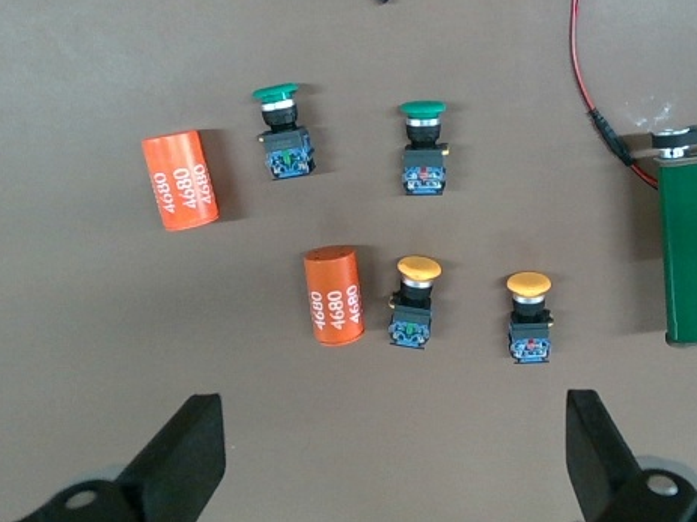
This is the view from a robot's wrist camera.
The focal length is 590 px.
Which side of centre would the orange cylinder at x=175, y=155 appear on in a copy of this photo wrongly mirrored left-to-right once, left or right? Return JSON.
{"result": "right"}

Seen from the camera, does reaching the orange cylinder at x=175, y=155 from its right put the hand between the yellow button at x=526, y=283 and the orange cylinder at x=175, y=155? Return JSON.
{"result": "yes"}

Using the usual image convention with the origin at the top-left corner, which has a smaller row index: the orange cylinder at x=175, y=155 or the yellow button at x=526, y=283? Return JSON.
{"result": "the orange cylinder"}

